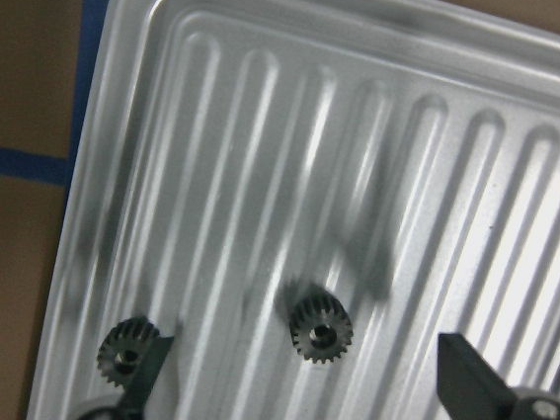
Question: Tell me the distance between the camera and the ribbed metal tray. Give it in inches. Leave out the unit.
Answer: 6.2

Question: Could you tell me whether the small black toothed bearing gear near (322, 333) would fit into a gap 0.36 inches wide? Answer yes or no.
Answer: No.

